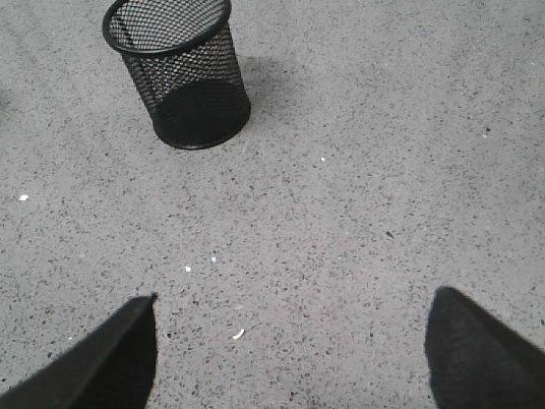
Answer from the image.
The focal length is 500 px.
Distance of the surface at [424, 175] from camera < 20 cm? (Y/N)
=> N
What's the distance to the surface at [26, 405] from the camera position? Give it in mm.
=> 74 mm
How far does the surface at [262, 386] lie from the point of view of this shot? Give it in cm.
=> 28.2 cm
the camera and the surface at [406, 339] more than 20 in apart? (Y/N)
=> N
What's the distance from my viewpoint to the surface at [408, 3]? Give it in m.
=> 0.478 m
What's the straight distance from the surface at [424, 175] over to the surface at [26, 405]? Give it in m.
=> 0.317 m
